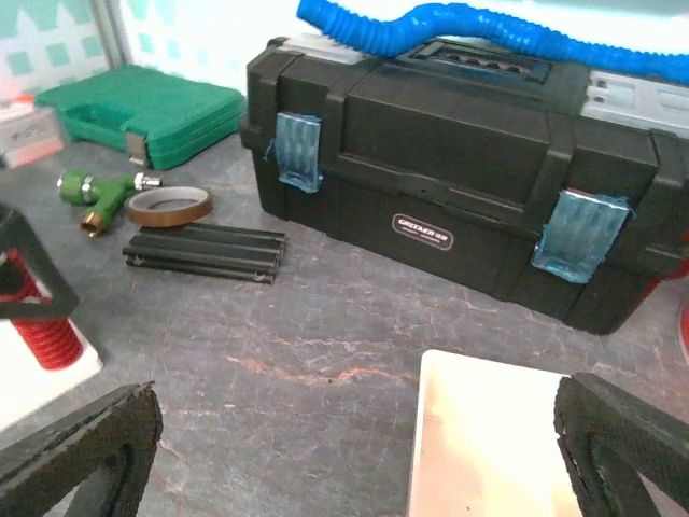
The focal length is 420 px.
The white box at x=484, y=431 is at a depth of 30.2 cm.
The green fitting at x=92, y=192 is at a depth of 47.3 cm.
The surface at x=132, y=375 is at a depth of 32.7 cm.
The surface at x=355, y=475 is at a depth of 27.9 cm.
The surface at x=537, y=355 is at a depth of 35.9 cm.
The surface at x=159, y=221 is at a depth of 42.8 cm.
